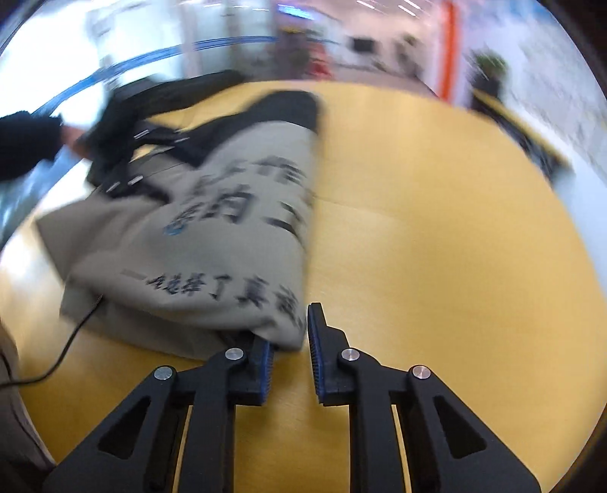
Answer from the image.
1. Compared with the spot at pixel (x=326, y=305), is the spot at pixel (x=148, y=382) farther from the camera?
No
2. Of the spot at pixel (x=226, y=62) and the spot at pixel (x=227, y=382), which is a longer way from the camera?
The spot at pixel (x=226, y=62)
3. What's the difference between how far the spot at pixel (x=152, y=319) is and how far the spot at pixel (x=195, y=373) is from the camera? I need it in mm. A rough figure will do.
53 mm
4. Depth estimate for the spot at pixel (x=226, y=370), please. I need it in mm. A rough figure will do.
69 mm
